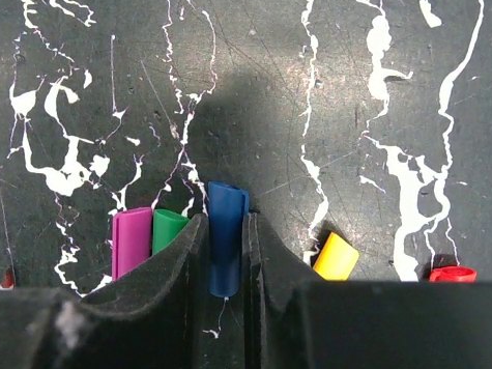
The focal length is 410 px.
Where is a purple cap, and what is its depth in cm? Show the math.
Position in the image: (132, 224)
Edge pixels: (112, 243), (150, 243)
Size in pixels = 150 − 112 = 38 px
Actual size ≈ 1.3 cm
Depth = focal length × actual size / size in pixels = 410 × 1.3 / 38 = 14.0 cm
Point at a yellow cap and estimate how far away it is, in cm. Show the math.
Position in the image: (337, 259)
Edge pixels: (321, 251), (352, 268)
Size in pixels = √((352 − 321)² + (268 − 251)²) = 35 px
Actual size ≈ 1.3 cm
Depth = focal length × actual size / size in pixels = 410 × 1.3 / 35 = 15.2 cm
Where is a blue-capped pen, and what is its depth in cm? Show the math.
Position in the image: (229, 200)
Edge pixels: (228, 185), (228, 296)
Size in pixels = 296 − 185 = 111 px
Actual size ≈ 4.1 cm
Depth = focal length × actual size / size in pixels = 410 × 4.1 / 111 = 15.1 cm
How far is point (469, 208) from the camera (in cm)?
15.5
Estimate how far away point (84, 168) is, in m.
0.15
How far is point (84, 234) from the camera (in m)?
0.15
